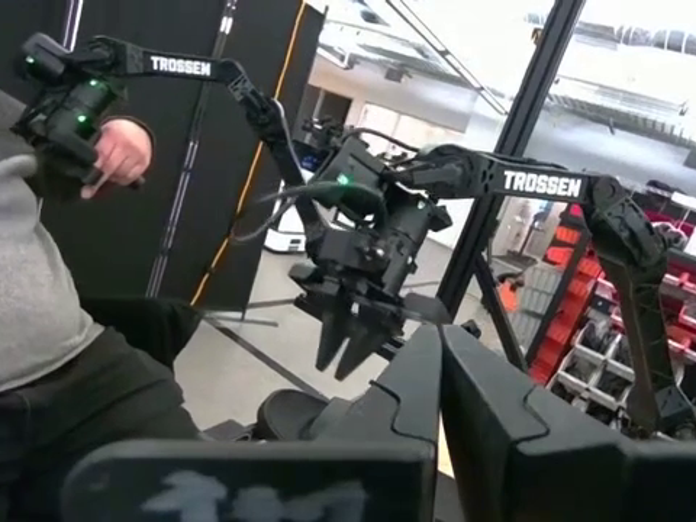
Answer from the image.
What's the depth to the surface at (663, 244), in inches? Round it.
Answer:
20 in
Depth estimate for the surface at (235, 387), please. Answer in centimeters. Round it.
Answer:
194 cm
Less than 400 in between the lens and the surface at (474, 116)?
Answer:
yes
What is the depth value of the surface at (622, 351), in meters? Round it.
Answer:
1.96 m
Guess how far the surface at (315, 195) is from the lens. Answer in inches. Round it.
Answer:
19 in
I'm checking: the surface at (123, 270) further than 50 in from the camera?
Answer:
yes
